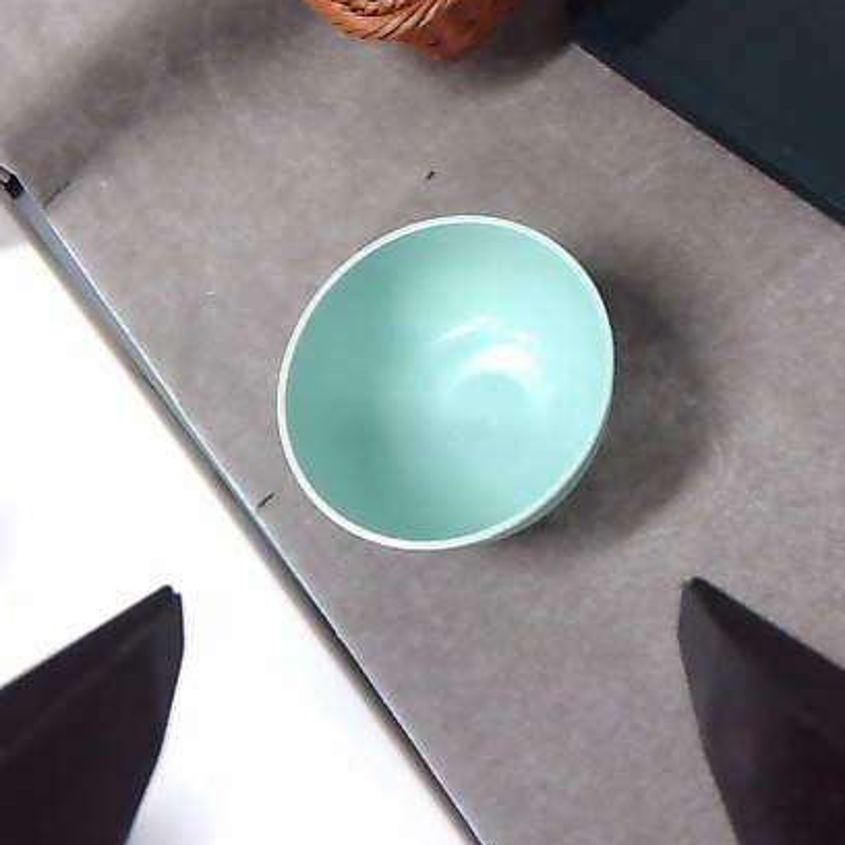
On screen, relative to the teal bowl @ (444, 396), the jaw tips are lower.
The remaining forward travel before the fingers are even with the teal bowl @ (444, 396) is 24.0 centimetres.
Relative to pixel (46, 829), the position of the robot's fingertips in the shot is higher.
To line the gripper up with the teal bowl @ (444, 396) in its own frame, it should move 0.5 centimetres right and 6.5 centimetres down.
